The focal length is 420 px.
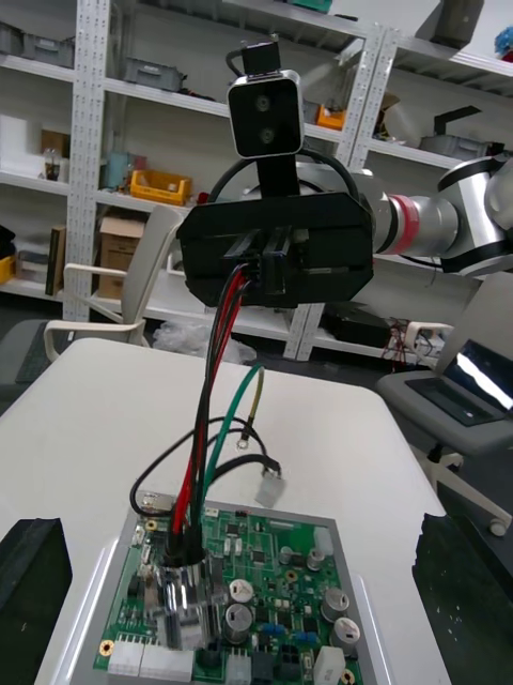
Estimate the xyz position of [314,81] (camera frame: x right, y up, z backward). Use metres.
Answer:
(0.388, 1.626, -2.608)

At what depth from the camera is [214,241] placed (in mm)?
262

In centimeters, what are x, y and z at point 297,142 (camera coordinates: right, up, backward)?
(2.6, 11.7, -24.7)

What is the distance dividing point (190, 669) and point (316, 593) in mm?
113

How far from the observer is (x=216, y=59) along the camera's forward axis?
257.0cm

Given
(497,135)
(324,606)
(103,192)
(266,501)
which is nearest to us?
(324,606)

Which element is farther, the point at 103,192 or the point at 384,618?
the point at 103,192

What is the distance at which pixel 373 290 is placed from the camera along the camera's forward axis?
308.5 cm

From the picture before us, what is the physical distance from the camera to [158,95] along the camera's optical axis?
216.8 centimetres

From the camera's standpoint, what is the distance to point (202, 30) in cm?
251.2

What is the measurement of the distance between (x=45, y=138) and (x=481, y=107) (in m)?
2.707

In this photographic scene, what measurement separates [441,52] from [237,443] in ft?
8.171

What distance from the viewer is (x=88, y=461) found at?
61.2cm

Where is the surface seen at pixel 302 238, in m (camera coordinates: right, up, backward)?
(0.030, 0.061, -0.248)

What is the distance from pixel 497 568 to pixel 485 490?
85.43 inches

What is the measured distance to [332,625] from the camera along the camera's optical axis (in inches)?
11.94

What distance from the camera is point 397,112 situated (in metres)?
2.578

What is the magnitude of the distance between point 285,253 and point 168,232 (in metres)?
1.028

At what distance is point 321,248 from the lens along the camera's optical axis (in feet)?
0.822

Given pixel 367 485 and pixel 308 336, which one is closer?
pixel 367 485

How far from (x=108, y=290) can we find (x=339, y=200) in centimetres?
254.9

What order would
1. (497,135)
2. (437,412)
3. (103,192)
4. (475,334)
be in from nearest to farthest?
(437,412) < (475,334) < (103,192) < (497,135)

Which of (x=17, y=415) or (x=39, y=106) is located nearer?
(x=17, y=415)
